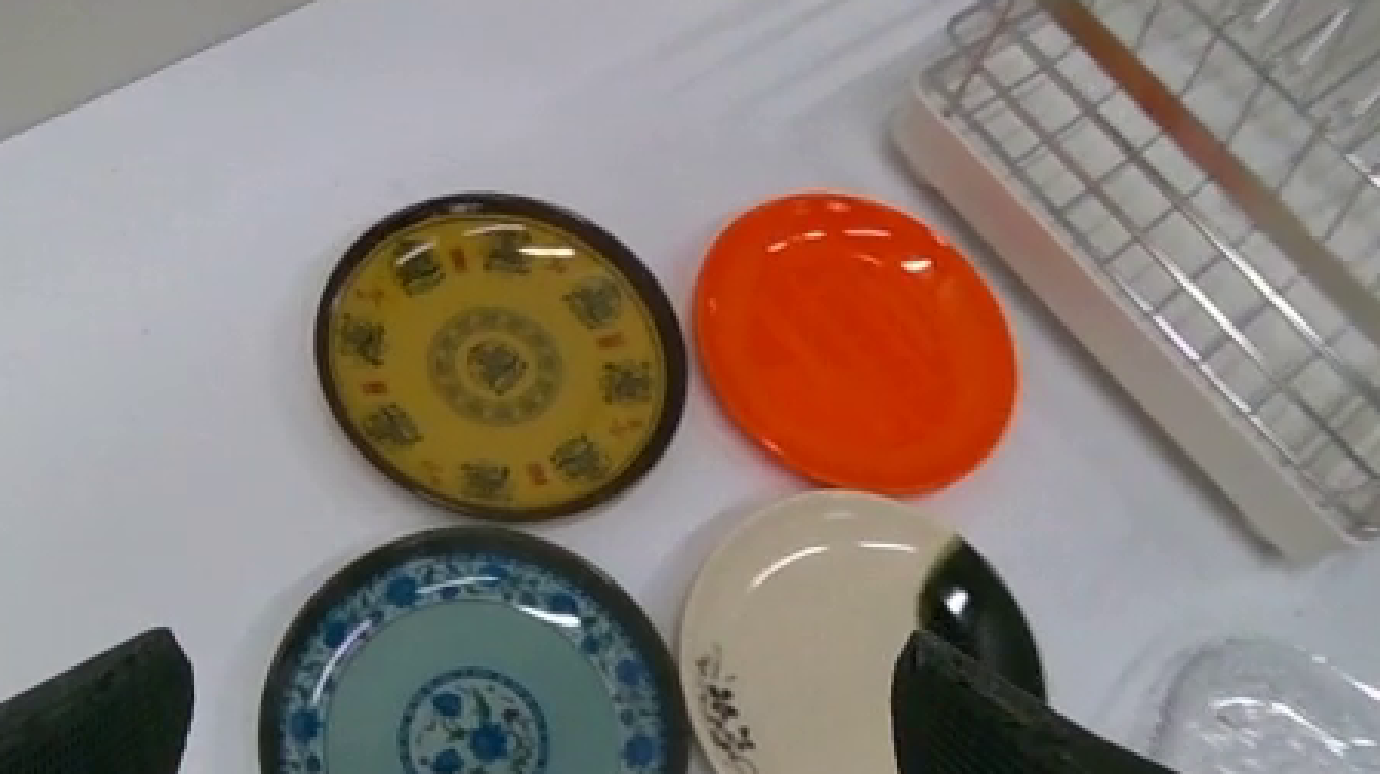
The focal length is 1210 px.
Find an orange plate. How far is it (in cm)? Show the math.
Pixel: (855, 342)
Endpoints: (694, 318), (1019, 369)
Span in the image = √((1019 - 694)² + (369 - 318)²) = 329 px
Physical span ≈ 15.1 cm
Distance = focal length × physical span / span in the image = 1210 × 15.1 / 329 = 55.5 cm
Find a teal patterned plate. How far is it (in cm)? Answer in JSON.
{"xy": [477, 738], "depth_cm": 43.1}
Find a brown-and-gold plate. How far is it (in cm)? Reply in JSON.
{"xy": [502, 354], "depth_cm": 49.7}
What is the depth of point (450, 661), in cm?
44.0
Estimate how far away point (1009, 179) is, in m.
0.544
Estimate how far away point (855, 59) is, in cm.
61.5
